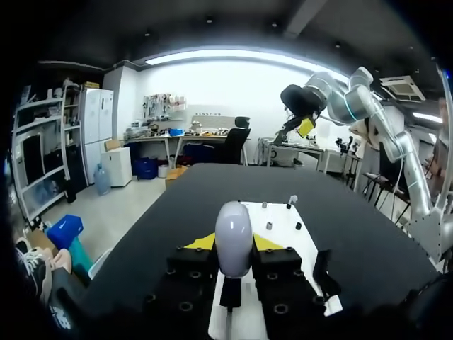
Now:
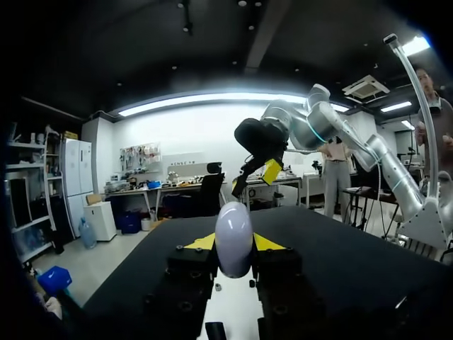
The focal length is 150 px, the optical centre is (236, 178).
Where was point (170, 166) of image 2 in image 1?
[194, 115]
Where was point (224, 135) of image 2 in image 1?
[255, 92]
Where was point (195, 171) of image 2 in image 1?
[219, 123]
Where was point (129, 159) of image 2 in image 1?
[153, 106]
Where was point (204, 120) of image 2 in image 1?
[236, 74]
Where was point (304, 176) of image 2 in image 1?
[326, 150]
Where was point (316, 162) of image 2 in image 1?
[339, 140]
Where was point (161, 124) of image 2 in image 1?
[189, 74]
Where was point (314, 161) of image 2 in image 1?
[338, 139]
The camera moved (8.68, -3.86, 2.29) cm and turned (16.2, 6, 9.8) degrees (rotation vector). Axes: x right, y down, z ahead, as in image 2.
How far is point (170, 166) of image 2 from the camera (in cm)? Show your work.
Match in image 1: (194, 115)
Lens distortion: too large to triangulate
Depth by eye ≈ 295.5 cm
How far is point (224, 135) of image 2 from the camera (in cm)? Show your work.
Match in image 1: (255, 92)
Lens distortion: too large to triangulate
Depth by eye ≈ 312.5 cm
